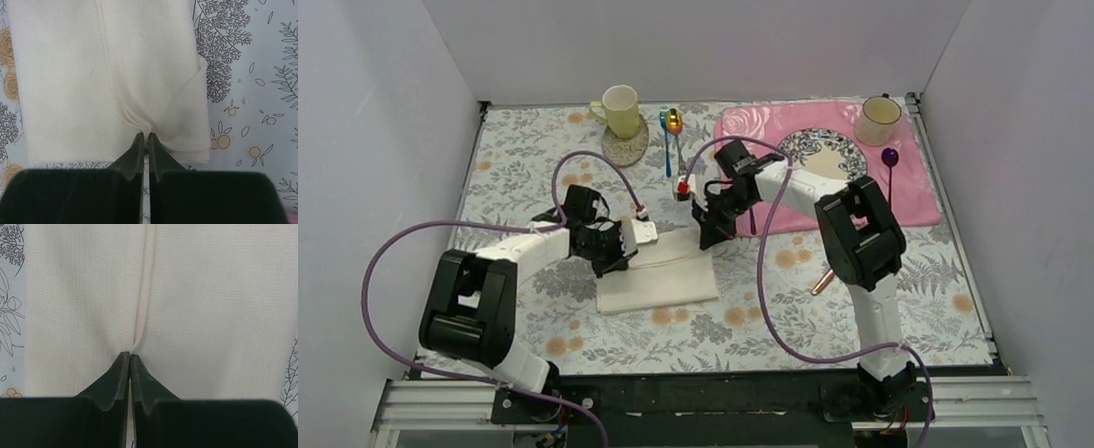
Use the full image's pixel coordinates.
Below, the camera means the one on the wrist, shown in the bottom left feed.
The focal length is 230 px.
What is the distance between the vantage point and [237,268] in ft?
0.45

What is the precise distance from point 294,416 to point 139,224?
0.546ft

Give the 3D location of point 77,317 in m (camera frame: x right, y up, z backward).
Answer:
(-0.045, 0.012, -0.140)

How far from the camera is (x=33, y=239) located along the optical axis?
0.13 metres

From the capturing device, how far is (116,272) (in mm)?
135

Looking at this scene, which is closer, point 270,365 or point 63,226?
point 63,226

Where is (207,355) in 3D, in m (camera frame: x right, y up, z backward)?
(0.038, -0.012, -0.152)

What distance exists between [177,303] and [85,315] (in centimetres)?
5.8

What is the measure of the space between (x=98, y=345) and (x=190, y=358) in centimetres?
6.1

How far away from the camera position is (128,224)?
0.13 m

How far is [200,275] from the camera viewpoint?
13.9 centimetres

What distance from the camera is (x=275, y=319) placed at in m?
0.14

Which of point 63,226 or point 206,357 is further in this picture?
point 206,357

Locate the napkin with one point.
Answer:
(212, 277)

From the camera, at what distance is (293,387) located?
163 millimetres

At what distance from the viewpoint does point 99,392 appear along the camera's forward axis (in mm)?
83

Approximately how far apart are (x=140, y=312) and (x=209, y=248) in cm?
5.5
